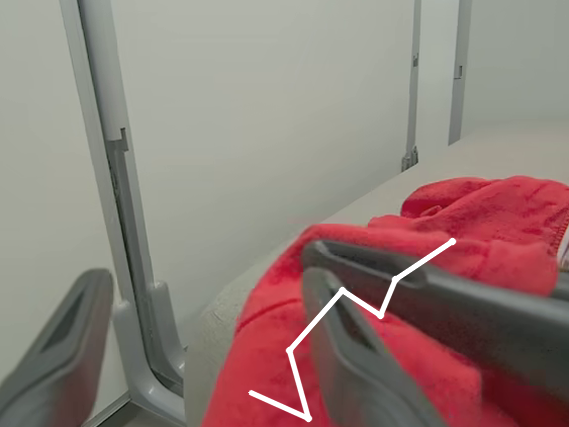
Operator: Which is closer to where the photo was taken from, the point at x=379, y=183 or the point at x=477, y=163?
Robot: The point at x=477, y=163
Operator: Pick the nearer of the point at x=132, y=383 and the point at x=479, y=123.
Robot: The point at x=132, y=383
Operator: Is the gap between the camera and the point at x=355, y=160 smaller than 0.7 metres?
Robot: No
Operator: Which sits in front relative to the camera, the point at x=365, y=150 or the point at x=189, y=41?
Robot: The point at x=189, y=41
